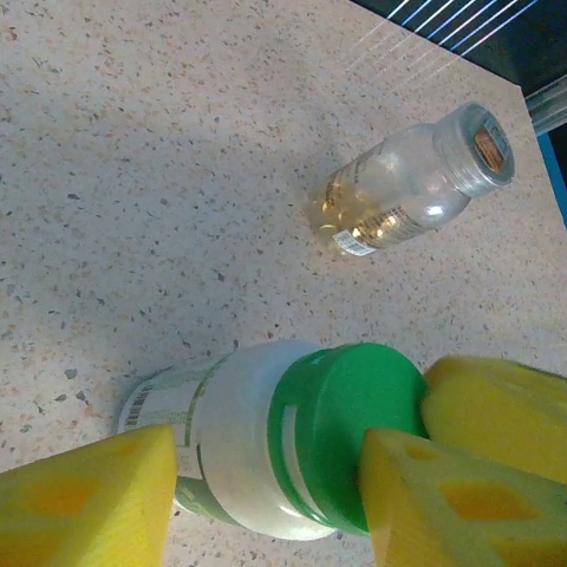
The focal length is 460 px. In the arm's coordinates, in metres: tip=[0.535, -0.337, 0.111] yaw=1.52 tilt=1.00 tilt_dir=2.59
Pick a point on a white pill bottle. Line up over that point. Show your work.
White pill bottle: at (226, 443)
Spot straight below the gripper: (174, 451)
Gap right in the image ≈ 0.007 m
Gap up in the image ≈ 0.002 m
Image right, in the arm's axes = (cos(yaw), sin(yaw)) = (cos(1.52), sin(1.52)) = (0.051, 0.999)
Image up, in the arm's axes = (-sin(yaw), cos(yaw)) = (-0.999, 0.051)
Move = gap right × image right + gap up × image up = 0.007 × (0.051, 0.999) + 0.002 × (-0.999, 0.051) = (-0.002, 0.007) m
Goal = tip + move = (0.535, -0.337) + (-0.002, 0.007) = (0.533, -0.330) m
Distance to move = √((-0.002)² + 0.007²) = 0.007 m
Already lined up (within 0.02 m)? 0.007 < 0.02, so yes
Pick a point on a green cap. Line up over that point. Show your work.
Green cap: at (357, 415)
Spot straight below the gripper: (174, 451)
Gap right in the image ≈ 0.020 m
Gap up in the image ≈ 0.008 m
Image right, in the arm's axes = (cos(yaw), sin(yaw)) = (cos(1.52), sin(1.52)) = (0.051, 0.999)
Image up, in the arm's axes = (-sin(yaw), cos(yaw)) = (-0.999, 0.051)
Move = gap right × image right + gap up × image up = 0.020 × (0.051, 0.999) + 0.008 × (-0.999, 0.051) = (-0.007, 0.020) m
Goal = tip + move = (0.535, -0.337) + (-0.007, 0.020) = (0.528, -0.317) m
Distance to move = √((-0.007)² + 0.020²) = 0.021 m
Already lined up (within 0.02 m)? 0.021 ≥ 0.02, so no
